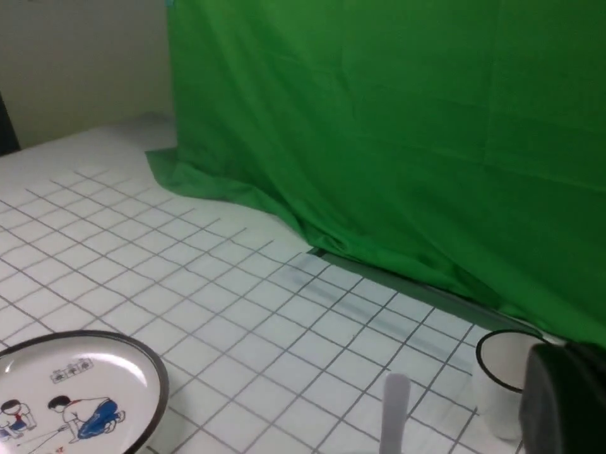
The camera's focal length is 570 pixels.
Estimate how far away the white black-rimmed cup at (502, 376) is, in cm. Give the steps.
Physical size ≈ 9.4 cm
Endpoints: (489, 428), (514, 330)
Size in pixels = √((514 - 489)² + (428 - 330)²) = 101 px
Distance from the camera = focal length · physical size / size in pixels = 570 · 9.4 / 101 = 53.0 cm
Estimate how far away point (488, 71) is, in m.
0.580
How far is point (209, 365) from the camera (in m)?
0.581
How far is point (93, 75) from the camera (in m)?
1.182
